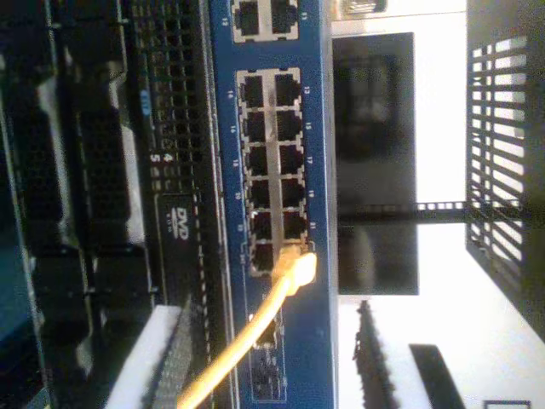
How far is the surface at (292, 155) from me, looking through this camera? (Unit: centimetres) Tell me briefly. Estimated at 21.2cm.
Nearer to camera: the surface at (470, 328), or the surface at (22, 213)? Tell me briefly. Going with the surface at (22, 213).
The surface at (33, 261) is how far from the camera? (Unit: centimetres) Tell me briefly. Somewhere near 22.0cm.
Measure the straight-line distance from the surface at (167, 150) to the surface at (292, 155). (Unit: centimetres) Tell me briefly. 5.0cm
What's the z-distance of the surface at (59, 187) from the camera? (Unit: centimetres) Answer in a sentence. I'd estimate 21.1cm.
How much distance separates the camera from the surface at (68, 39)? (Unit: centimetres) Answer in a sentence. That's 20.0cm.
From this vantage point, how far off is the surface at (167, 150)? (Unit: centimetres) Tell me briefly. About 20.5cm.
